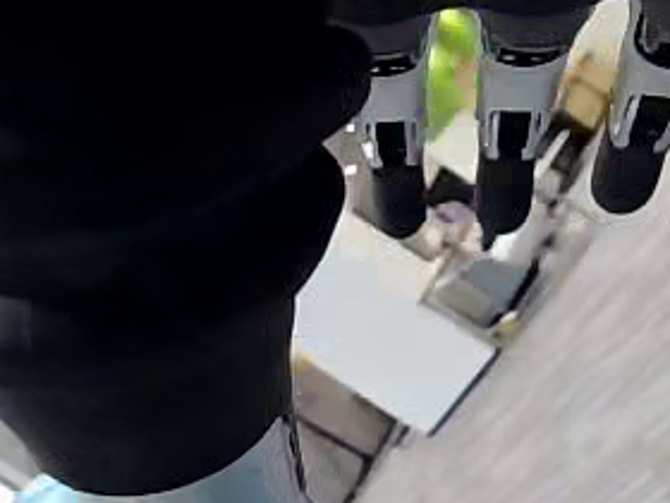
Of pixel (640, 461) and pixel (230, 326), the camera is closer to pixel (230, 326).
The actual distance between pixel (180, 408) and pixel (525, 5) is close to 0.078 m.
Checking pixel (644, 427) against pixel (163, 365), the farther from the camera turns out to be pixel (644, 427).
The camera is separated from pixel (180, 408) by 0.099 m.
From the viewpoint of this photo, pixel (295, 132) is 0.067 m away.
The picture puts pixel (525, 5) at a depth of 0.114 m.
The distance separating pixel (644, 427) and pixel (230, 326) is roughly 1.912 m.
